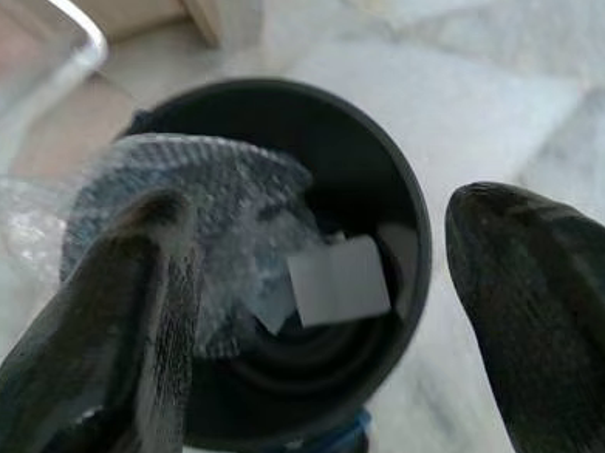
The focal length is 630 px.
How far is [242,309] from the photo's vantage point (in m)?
0.61

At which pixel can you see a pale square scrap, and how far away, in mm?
(339, 283), 644 mm

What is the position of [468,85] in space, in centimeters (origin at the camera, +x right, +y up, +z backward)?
(19.6, 16.8, -75.3)

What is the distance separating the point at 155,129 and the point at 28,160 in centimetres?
39.6

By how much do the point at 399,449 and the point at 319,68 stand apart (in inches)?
18.76

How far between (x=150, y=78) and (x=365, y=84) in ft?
0.94

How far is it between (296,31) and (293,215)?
0.32 metres

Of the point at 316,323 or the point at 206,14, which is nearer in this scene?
the point at 316,323

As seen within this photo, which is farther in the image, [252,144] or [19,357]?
[252,144]

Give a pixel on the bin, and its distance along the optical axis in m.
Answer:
(395, 177), 0.458 m

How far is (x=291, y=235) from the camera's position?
0.64 m

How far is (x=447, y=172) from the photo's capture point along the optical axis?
73.2cm

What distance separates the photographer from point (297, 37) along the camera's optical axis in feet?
2.73

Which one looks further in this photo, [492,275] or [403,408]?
[403,408]

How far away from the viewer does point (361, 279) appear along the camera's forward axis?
64.1 cm

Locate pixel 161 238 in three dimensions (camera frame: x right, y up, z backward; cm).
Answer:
(-1.7, -0.1, -7.3)

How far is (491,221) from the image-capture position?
0.08 meters

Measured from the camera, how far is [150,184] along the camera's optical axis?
50.5 cm

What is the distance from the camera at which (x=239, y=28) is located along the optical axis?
837 mm
